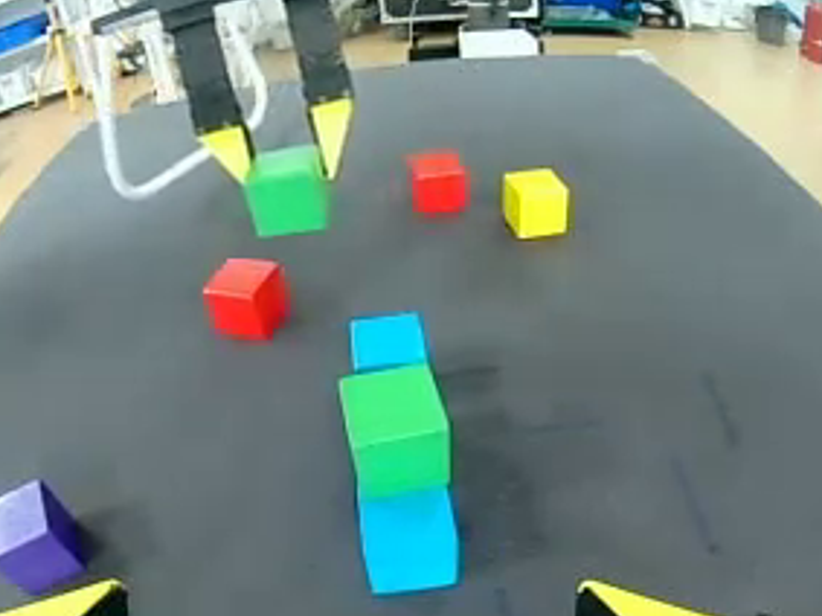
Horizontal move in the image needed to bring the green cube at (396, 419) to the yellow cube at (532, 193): right.
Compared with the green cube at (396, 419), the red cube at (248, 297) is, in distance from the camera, farther.
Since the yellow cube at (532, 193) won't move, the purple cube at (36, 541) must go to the right in the image to meet it.
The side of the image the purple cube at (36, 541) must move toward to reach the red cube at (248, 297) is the right.
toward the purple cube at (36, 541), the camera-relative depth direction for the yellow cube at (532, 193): closer
